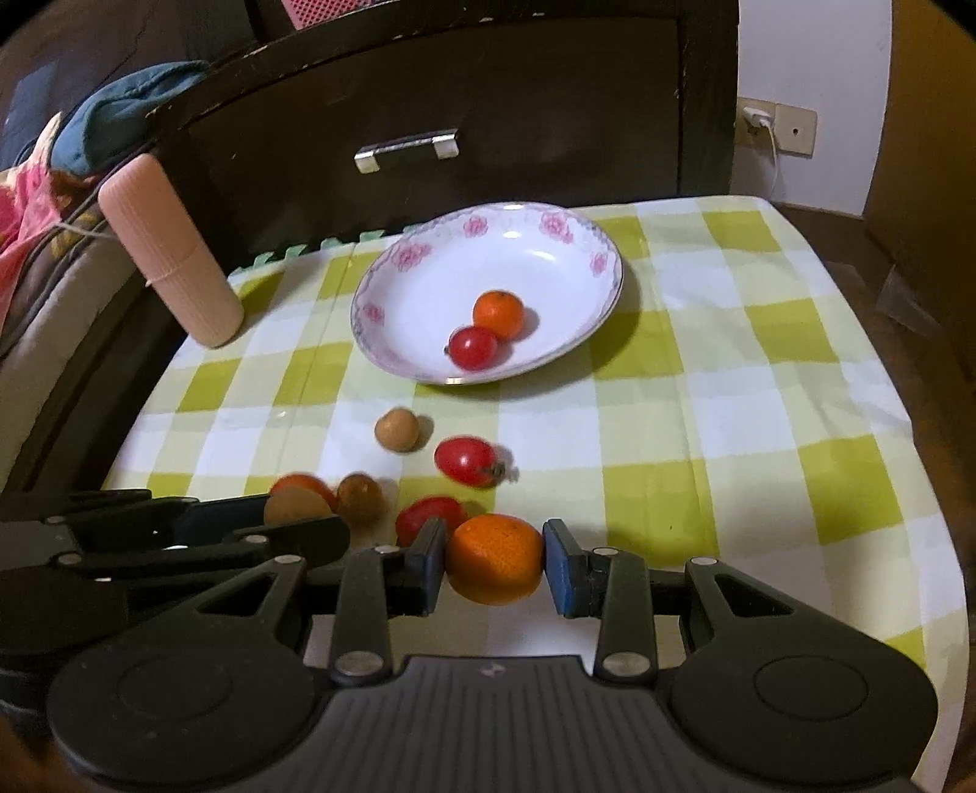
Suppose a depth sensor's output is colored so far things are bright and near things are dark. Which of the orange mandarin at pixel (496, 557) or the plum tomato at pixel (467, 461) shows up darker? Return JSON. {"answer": "the orange mandarin"}
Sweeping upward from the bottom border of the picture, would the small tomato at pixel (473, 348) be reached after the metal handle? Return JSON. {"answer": "no"}
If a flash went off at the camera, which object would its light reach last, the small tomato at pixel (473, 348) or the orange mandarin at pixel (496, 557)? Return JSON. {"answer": "the small tomato"}
